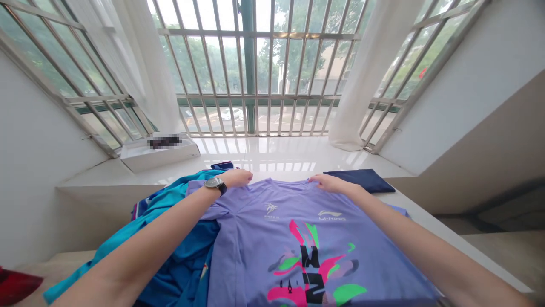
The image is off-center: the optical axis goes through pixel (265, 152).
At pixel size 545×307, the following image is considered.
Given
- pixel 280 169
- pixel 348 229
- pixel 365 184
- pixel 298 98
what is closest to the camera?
pixel 348 229

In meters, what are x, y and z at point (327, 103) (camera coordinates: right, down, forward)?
(0.488, -0.517, 1.038)

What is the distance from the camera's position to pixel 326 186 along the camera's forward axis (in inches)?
16.12

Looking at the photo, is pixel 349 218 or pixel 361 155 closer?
pixel 349 218

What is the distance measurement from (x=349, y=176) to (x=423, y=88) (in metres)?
0.682

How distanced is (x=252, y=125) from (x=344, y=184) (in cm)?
97.8

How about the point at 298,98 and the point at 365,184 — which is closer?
the point at 365,184

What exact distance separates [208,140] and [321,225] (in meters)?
1.197

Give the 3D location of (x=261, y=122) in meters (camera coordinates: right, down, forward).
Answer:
(-0.032, -0.343, 1.131)

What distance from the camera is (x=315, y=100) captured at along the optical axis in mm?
1024

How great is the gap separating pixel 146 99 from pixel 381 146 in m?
1.618

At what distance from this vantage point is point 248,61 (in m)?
0.863

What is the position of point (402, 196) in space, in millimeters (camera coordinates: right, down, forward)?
(495, 210, 476)

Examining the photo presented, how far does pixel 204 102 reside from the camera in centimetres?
99.1

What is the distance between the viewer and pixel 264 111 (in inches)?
41.65

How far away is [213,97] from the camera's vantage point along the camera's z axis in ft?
3.179

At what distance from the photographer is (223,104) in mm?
1016

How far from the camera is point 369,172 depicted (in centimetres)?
56.7

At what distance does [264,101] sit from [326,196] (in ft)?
3.015

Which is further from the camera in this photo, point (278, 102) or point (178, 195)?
point (278, 102)

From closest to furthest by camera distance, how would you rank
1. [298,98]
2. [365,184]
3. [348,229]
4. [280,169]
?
[348,229] → [365,184] → [298,98] → [280,169]

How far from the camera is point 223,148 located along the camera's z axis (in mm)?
1341

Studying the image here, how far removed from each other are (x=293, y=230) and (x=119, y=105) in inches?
51.60
